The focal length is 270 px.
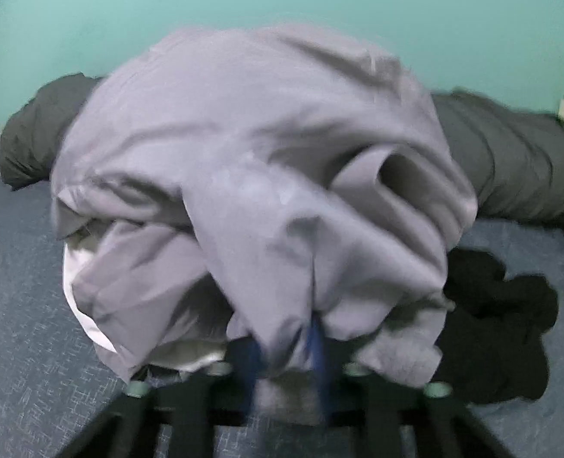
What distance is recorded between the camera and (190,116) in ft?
0.479

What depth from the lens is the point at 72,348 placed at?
0.195 metres

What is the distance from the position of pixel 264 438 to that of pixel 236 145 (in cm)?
21.0

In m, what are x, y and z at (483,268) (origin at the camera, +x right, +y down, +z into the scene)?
(0.230, 0.040, 0.240)

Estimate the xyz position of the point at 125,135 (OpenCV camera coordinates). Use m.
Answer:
(-0.111, -0.069, 0.158)

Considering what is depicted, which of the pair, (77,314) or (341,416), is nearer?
(341,416)

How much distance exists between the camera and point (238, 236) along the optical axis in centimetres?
11.2

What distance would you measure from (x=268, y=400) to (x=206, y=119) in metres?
0.200

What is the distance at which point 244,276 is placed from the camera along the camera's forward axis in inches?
4.29

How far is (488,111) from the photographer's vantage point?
1.364 feet

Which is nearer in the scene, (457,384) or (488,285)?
(457,384)

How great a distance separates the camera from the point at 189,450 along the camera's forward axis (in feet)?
0.144

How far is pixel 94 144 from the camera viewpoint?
0.581ft

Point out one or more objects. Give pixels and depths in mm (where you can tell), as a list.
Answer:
- black garment [502, 325]: 196 mm
- lavender-grey garment [252, 162]

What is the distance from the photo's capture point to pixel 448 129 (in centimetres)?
38.9

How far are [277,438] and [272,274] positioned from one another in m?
0.156

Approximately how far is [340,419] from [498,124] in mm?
616

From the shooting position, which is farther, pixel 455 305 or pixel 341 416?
pixel 455 305
